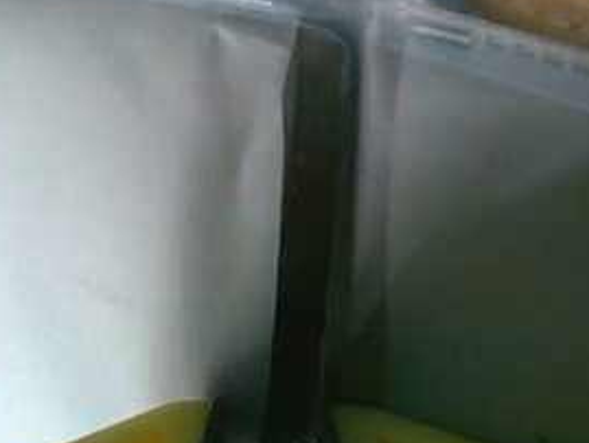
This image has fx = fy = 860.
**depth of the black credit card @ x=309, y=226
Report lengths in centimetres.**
7.9 cm

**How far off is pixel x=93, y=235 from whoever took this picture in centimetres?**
9.0 cm

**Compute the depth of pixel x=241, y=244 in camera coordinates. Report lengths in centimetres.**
8.1 cm

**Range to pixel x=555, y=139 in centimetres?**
6.4 cm

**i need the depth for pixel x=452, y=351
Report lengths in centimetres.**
7.9 cm

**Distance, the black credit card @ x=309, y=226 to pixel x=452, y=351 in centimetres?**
1.7 cm

